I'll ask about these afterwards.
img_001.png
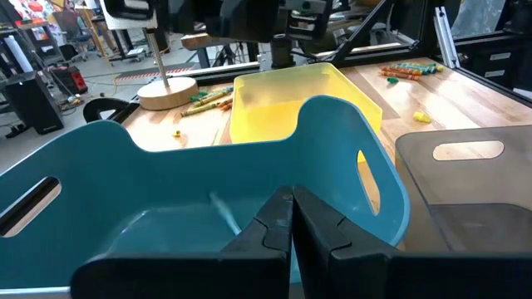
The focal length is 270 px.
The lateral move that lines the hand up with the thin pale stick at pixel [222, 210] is 6 cm left.
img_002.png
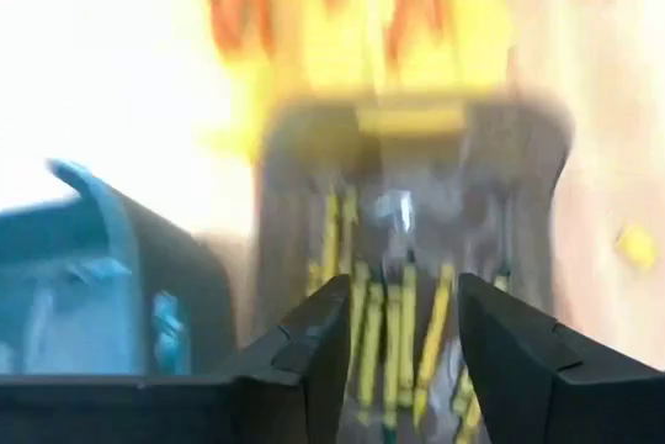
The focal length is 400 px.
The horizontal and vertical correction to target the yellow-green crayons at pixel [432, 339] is 3 cm right and 9 cm down.
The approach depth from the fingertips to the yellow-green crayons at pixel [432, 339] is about 10 cm.
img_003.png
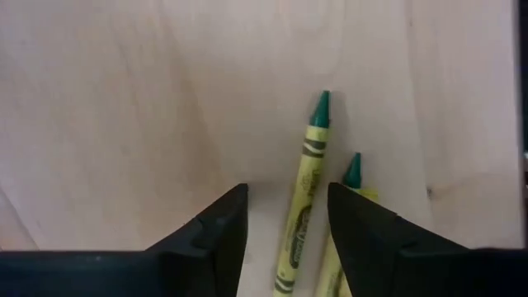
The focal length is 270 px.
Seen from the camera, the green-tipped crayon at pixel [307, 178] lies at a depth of 11 cm.
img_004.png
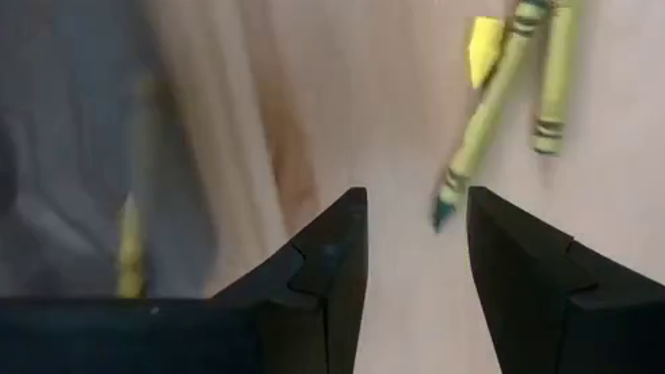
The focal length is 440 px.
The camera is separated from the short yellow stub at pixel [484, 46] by 15 cm.
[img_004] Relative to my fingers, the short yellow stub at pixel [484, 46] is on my right.
